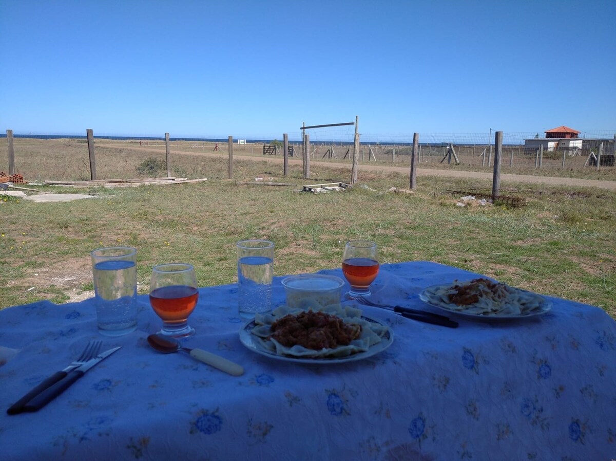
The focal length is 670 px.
What's the depth of the black-handled knife near x=64, y=383 in this frame?
A) 160.8 cm
B) 95.6 cm
C) 33.8 cm
D) 56.9 cm
B
Give me the depth of the white plate near x=320, y=361.
A) 99.6 cm
B) 57.0 cm
A
